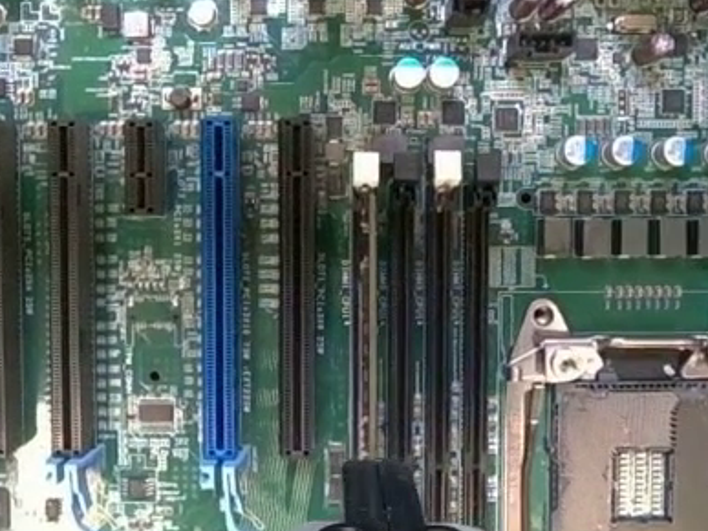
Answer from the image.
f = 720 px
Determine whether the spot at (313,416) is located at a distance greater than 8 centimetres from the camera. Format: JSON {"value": true}
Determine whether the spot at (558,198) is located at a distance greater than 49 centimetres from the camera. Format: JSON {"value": false}
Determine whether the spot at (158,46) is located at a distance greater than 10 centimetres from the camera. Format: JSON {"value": true}
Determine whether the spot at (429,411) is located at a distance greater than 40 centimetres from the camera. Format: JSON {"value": false}
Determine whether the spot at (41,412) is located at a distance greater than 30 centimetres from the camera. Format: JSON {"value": false}
